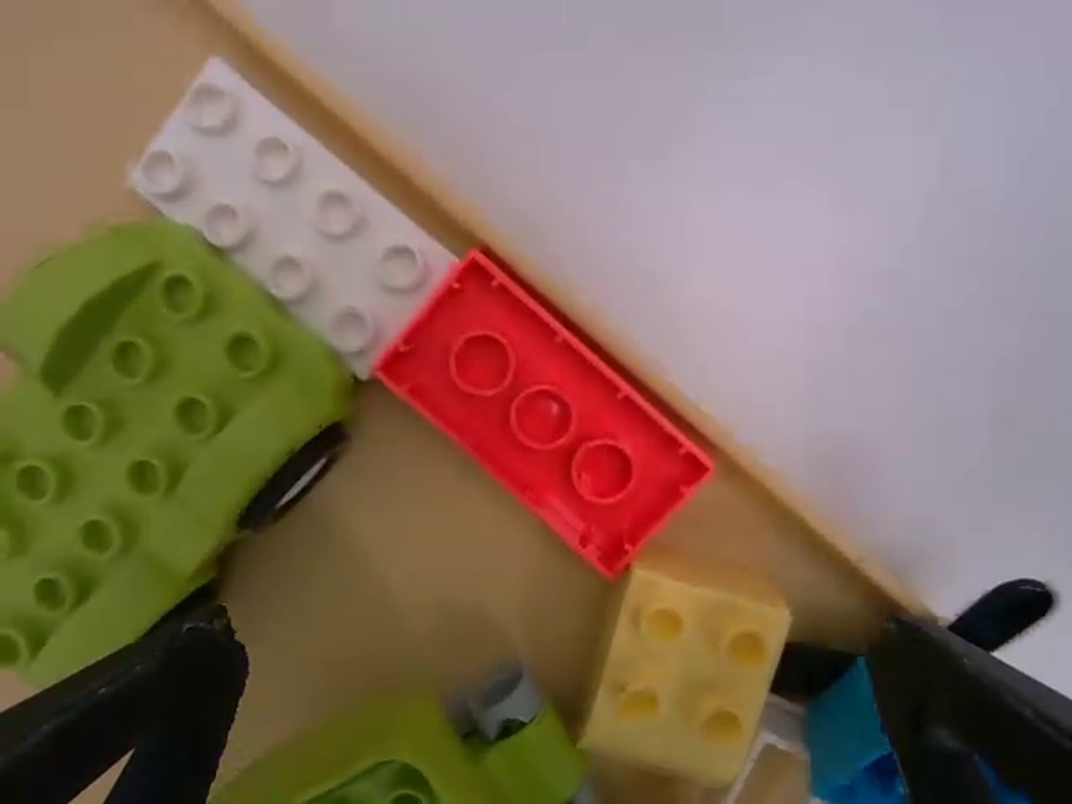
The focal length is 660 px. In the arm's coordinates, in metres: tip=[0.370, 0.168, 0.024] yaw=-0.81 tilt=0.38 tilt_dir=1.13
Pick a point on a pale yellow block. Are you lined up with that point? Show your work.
Pale yellow block: pixel (697, 632)
Spot straight below the gripper: (580, 559)
Gap right in the image: about 0.023 m
Gap up in the image: about -0.014 m
Image right, in the arm's axes = (cos(yaw), sin(yaw)) = (cos(-0.81), sin(-0.81)) = (0.689, -0.724)
Image up, in the arm's axes = (-sin(yaw), cos(yaw)) = (0.724, 0.689)
Move = gap right * image right + gap up * image up = 0.023 * (0.689, -0.724) + (-0.014) * (0.724, 0.689) = (0.006, -0.026) m
Target = tip + move = (0.370, 0.168) + (0.006, -0.026) = (0.376, 0.142) m
Distance to move = sqrt(0.006^2 + (-0.026)^2) = 0.027 m
Lined up (within 0.02 m)? 0.027 >= 0.02, so no
